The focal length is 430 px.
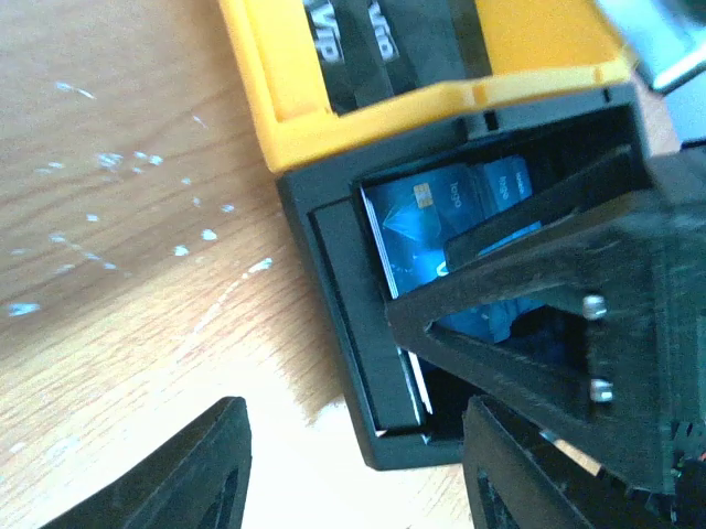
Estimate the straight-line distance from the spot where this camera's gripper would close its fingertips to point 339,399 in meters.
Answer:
0.104

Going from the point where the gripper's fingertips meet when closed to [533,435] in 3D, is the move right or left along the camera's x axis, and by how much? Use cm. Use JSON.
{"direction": "right", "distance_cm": 3.0}

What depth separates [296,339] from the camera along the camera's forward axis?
0.610 ft

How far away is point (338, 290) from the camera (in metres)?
0.160

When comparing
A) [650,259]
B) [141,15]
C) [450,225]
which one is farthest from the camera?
[450,225]

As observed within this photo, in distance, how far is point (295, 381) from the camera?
7.25 inches

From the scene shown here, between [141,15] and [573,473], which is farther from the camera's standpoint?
[141,15]

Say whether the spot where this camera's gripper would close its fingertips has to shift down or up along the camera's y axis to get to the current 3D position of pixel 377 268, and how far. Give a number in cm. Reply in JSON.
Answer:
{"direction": "up", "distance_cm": 3.4}

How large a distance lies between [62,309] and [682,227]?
169mm

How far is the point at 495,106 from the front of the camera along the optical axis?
0.148 m

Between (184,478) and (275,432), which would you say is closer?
(184,478)

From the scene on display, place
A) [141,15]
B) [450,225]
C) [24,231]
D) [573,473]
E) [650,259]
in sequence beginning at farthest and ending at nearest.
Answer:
[450,225]
[141,15]
[24,231]
[650,259]
[573,473]

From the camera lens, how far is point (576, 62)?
0.203m

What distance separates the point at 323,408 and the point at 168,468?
0.132 m

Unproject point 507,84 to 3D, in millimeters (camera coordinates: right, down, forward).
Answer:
(56, -65, 152)

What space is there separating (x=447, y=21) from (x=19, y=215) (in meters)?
0.221

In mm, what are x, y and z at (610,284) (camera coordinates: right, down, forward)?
(54, 4, 88)

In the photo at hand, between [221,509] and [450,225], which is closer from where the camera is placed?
[221,509]

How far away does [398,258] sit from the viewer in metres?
0.193

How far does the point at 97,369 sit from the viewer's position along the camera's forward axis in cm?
14.5

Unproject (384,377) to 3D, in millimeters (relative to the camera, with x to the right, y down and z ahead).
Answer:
(13, 42, 163)

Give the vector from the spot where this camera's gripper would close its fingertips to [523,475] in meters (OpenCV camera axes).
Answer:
(0.026, -0.002, -0.027)

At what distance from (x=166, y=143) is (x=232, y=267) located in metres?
0.053

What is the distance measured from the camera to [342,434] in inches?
7.65

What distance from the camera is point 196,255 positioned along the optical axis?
0.546 feet

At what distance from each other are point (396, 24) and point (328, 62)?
4.9 centimetres

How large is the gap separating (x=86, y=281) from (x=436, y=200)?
150 mm
